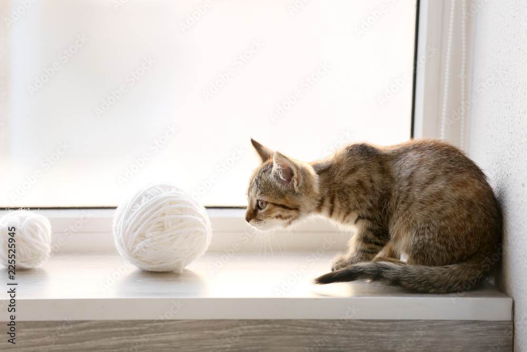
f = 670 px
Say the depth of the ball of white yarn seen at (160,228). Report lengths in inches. It's 24.6 inches away.
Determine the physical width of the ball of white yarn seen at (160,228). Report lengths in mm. Roughly 92 millimetres.
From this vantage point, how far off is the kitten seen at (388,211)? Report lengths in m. About 0.644 metres.
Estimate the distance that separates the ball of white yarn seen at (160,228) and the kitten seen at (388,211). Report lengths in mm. Somewhere around 217 millimetres.
